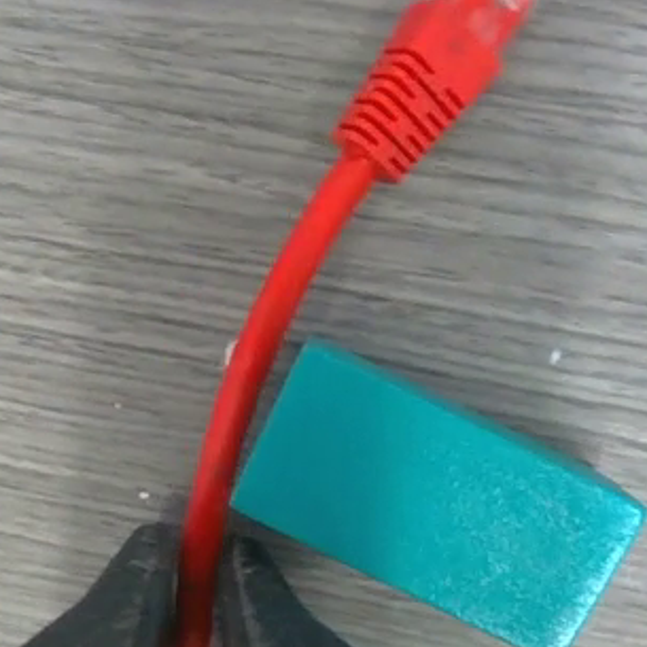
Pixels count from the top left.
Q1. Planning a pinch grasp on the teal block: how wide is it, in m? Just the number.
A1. 0.025

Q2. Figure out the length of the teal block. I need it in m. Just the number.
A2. 0.049

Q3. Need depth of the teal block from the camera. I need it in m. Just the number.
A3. 0.121

